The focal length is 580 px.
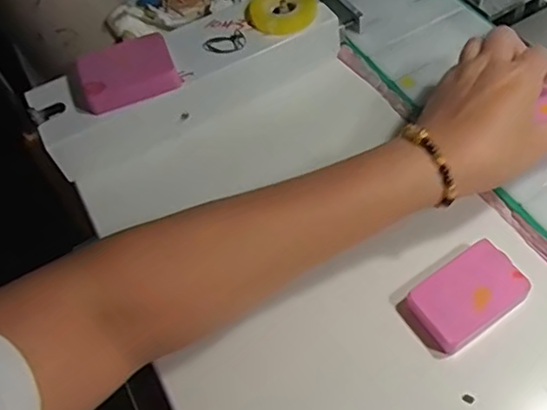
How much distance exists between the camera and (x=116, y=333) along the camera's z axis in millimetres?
300

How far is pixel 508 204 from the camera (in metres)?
0.403

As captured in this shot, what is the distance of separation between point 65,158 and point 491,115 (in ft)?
1.041

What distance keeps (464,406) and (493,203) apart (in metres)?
0.144

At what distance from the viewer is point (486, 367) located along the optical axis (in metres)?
0.357

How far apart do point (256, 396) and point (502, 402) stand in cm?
15.3

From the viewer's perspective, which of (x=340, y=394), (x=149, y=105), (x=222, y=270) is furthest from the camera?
(x=149, y=105)

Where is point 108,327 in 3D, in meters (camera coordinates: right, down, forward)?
(-0.079, 0.059, 0.298)

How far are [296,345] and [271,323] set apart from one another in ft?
0.072

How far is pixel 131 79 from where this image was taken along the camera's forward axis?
0.452m

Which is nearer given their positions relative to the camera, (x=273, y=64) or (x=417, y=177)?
(x=417, y=177)

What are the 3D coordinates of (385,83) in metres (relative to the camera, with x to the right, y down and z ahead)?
(0.096, -0.104, 0.491)

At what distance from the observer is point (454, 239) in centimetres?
40.1

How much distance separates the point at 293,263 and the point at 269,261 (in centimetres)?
1.7

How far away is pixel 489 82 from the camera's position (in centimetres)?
35.4

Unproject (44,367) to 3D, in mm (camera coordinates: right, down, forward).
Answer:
(-104, 74, 285)

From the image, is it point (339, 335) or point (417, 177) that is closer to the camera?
point (417, 177)

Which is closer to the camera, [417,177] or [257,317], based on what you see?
[417,177]

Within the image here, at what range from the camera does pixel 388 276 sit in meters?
0.393

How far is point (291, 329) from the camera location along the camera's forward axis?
0.394m

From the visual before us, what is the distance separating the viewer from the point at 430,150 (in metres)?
0.337

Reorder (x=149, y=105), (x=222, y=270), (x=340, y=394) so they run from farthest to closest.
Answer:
1. (x=149, y=105)
2. (x=340, y=394)
3. (x=222, y=270)

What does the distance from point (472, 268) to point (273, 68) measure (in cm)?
24.0
